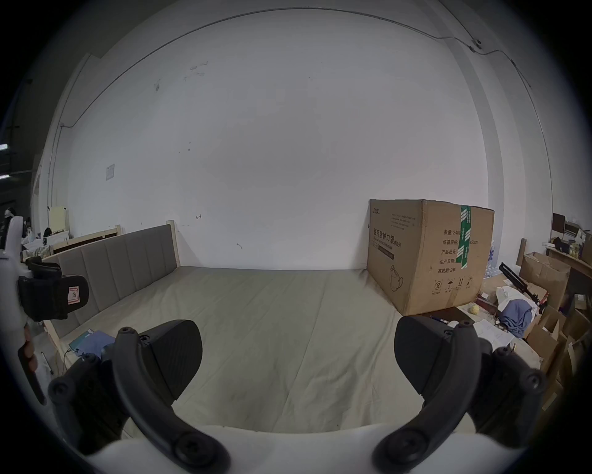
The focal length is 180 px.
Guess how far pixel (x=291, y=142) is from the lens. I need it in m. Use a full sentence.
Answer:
The distance between the lens and pixel (x=291, y=142) is 1.080 meters.
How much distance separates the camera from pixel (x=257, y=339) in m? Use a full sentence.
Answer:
Along the camera's viewing axis, pixel (x=257, y=339) is 0.538 meters out.
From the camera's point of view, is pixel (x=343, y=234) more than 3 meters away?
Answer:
no
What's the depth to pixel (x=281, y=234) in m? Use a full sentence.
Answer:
The depth of pixel (x=281, y=234) is 1.201 meters.
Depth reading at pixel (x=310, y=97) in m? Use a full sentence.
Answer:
The image puts pixel (x=310, y=97) at a depth of 0.999 meters.
